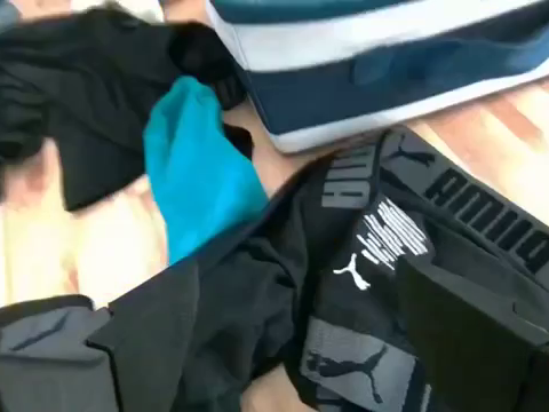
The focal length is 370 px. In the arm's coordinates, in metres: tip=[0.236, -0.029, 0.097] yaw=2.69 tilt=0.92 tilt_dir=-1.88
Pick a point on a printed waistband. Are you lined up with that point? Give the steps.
Printed waistband: at (448, 189)
Going straight down, the gripper lands at: (319, 327)
Gap right in the picture ~ 0.084 m
Gap up in the picture ~ 0.086 m
Picture right, in the arm's axes = (cos(yaw), sin(yaw)) = (cos(2.69), sin(2.69)) = (-0.900, 0.436)
Picture up, in the arm's axes = (-sin(yaw), cos(yaw)) = (-0.436, -0.900)
Move = gap right * picture right + gap up * picture up = 0.084 * (-0.900, 0.436) + 0.086 * (-0.436, -0.900) = (-0.113, -0.041) m
Goal = tip + move = (0.236, -0.029) + (-0.113, -0.041) = (0.123, -0.070) m
Distance to move = sqrt((-0.113)**2 + (-0.041)**2) = 0.120 m
Lined up (within 0.02 m)? 0.120 >= 0.02, so no
